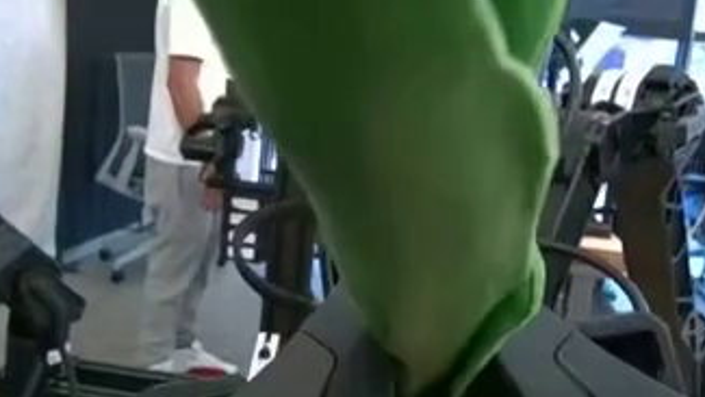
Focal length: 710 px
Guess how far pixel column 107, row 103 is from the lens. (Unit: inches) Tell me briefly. Roughly 144.5 in from the viewpoint.
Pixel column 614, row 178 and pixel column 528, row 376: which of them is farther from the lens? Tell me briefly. pixel column 614, row 178
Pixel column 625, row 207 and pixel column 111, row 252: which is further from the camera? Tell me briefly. Pixel column 111, row 252 is farther.
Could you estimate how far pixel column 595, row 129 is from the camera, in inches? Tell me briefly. Approximately 17.4 in.
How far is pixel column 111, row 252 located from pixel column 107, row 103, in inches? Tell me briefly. About 31.0 in.
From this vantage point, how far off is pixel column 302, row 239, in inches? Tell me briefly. Roughly 25.0 in.
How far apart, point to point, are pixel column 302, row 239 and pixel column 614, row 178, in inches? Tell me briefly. It comes to 10.6 in.
